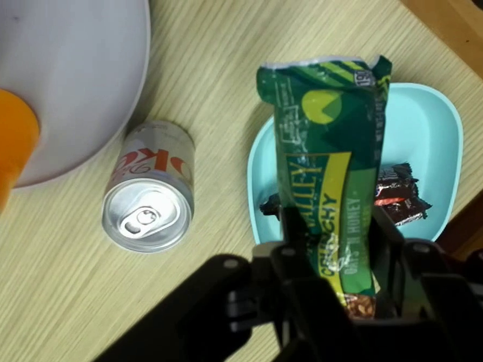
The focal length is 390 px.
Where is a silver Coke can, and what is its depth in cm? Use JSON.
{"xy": [150, 190], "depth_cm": 23.4}
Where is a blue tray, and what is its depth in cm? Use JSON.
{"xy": [423, 131], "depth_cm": 35.5}
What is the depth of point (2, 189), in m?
0.221
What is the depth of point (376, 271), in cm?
15.3
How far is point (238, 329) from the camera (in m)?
0.120
